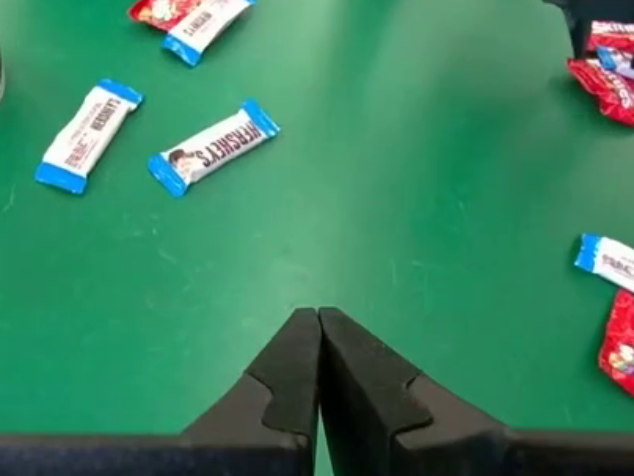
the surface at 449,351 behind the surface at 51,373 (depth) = 6cm
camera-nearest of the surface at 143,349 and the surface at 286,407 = the surface at 286,407
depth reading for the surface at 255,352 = 29cm
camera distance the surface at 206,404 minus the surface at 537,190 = -13cm
